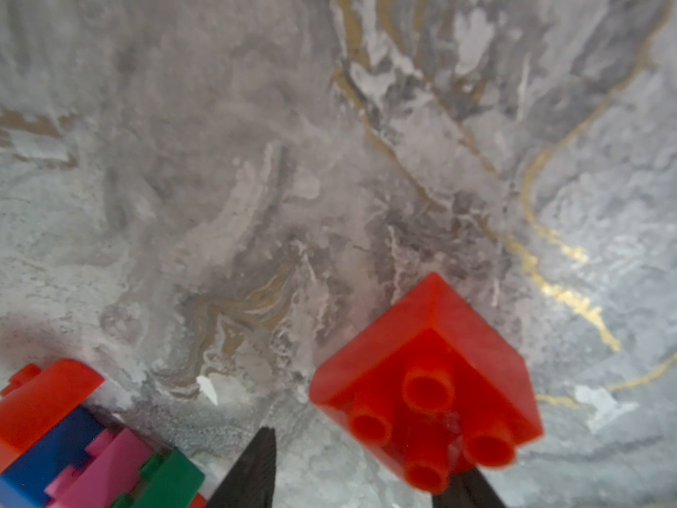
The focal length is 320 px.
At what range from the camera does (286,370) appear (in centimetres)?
10.2

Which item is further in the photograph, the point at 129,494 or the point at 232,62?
the point at 129,494

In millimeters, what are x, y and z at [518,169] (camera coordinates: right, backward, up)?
(35, -61, 15)

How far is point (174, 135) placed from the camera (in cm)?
8.1

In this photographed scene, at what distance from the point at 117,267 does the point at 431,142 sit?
102mm

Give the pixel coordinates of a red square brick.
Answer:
(431,358)

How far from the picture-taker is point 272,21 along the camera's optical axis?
2.54 inches

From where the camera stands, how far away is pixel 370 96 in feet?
0.210

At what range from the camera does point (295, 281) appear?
0.087 metres

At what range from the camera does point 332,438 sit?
0.358 ft

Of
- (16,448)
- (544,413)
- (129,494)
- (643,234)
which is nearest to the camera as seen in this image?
(643,234)

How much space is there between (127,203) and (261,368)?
0.198 feet

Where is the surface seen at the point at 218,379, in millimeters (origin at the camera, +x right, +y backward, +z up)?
(-42, -115, -41)

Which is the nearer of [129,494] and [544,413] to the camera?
[544,413]

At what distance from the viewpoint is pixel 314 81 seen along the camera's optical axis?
66 millimetres

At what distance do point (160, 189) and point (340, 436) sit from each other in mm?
90

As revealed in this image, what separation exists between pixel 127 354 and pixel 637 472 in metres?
0.166

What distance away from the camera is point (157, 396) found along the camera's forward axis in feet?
0.430
